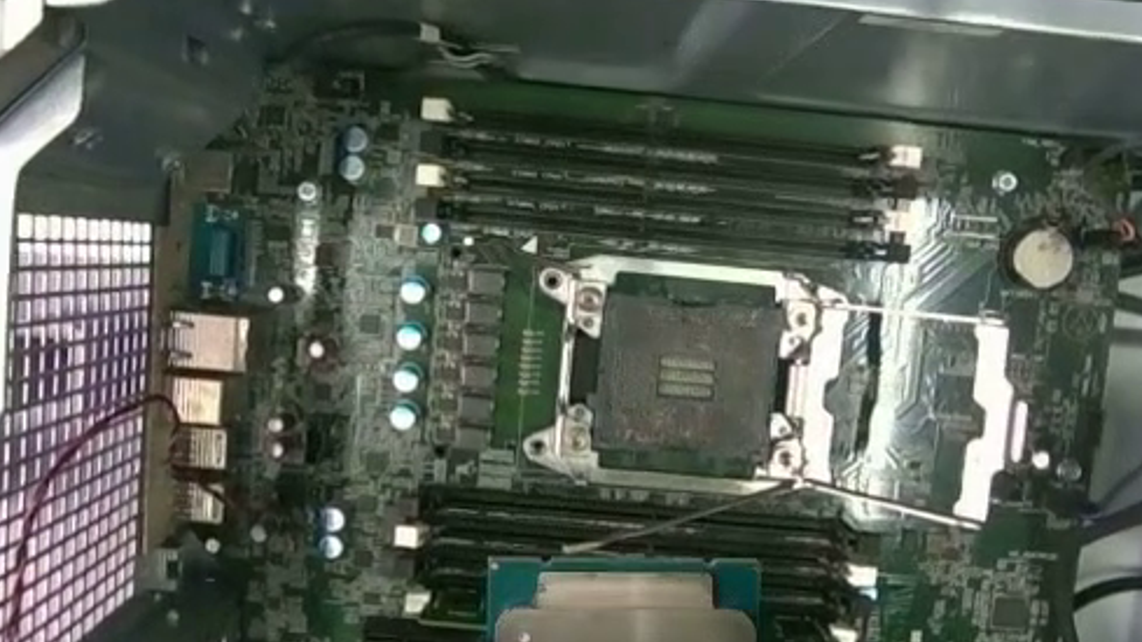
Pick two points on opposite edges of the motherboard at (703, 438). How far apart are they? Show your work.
Real span ≈ 30.1 cm
Edges: (183, 415), (1091, 456)
Span in the image = sqrt((1091 - 183)^2 + (456 - 415)^2) = 909 px
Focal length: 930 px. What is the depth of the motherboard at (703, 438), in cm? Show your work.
Distance from the camera = focal length * real span / span in the image = 930 * 30.1 / 909 = 30.8 cm
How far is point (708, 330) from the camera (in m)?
0.308
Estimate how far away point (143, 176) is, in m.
0.237
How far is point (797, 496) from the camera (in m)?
0.316
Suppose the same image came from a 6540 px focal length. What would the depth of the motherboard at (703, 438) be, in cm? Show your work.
Distance from the camera = focal length * real span / span in the image = 6540 * 30.1 / 909 = 216.6 cm
